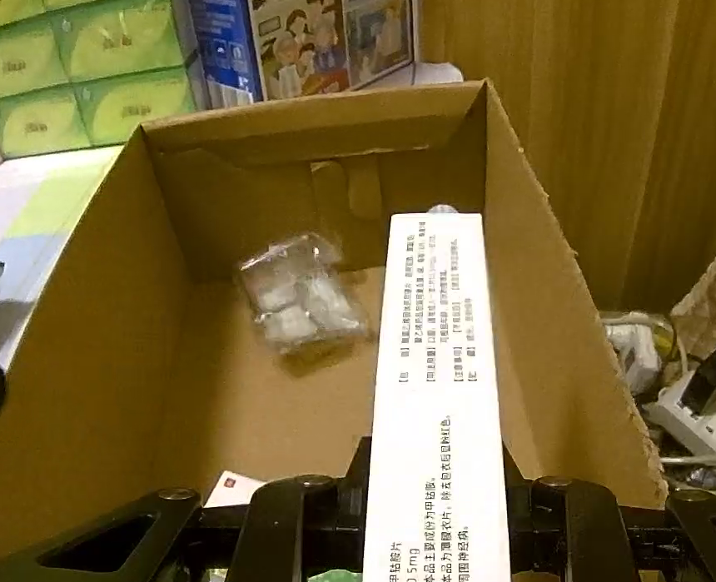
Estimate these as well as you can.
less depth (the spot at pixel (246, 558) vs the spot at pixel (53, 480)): The spot at pixel (246, 558).
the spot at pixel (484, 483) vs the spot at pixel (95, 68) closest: The spot at pixel (484, 483).
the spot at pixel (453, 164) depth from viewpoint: 379 mm.
